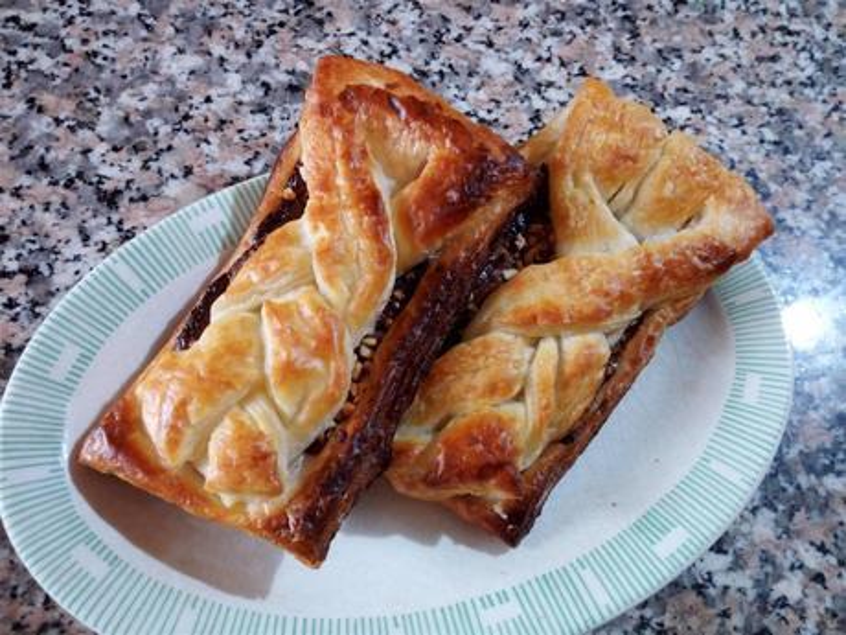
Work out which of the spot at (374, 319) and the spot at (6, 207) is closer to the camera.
The spot at (374, 319) is the nearer one.
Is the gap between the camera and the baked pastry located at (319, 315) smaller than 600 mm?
Yep.
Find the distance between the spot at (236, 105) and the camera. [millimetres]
Its depth is about 548 mm.
